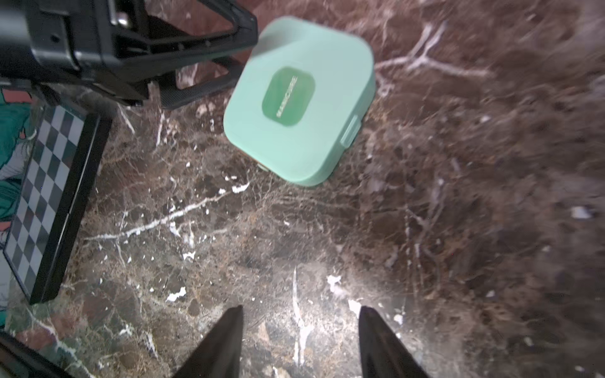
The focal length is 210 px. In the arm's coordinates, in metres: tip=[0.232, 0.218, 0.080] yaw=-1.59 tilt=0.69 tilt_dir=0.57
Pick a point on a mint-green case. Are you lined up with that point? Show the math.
Mint-green case: at (305, 88)
Where the gripper would land if lowered vertically: (342, 273)
Error right in the image: about -0.017 m
Error up in the image: about 0.127 m
Image right, in the arm's axes = (cos(yaw), sin(yaw)) = (cos(-1.59), sin(-1.59)) = (-0.019, -1.000)
Image up, in the arm's axes = (-sin(yaw), cos(yaw)) = (1.000, -0.019)
Move = error right * image right + error up * image up = -0.017 * (-0.019, -1.000) + 0.127 * (1.000, -0.019) = (0.127, 0.015) m
New position = tip + move = (0.232, 0.218) + (0.127, 0.015) = (0.359, 0.233) m
Length of the move = sqrt(0.127^2 + 0.015^2) = 0.128 m
Lined up (within 0.02 m)? 0.128 >= 0.02, so no
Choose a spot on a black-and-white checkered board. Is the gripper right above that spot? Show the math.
Black-and-white checkered board: at (53, 154)
Where the gripper would land if lowered vertically: (342, 273)
Error right in the image: about -0.419 m
Error up in the image: about 0.125 m
Image right, in the arm's axes = (cos(yaw), sin(yaw)) = (cos(-1.59), sin(-1.59)) = (-0.019, -1.000)
Image up, in the arm's axes = (-sin(yaw), cos(yaw)) = (1.000, -0.019)
Move = error right * image right + error up * image up = -0.419 * (-0.019, -1.000) + 0.125 * (1.000, -0.019) = (0.133, 0.417) m
New position = tip + move = (0.232, 0.218) + (0.133, 0.417) = (0.365, 0.635) m
Length of the move = sqrt(0.133^2 + 0.417^2) = 0.438 m
Lined up (within 0.02 m)? 0.438 >= 0.02, so no
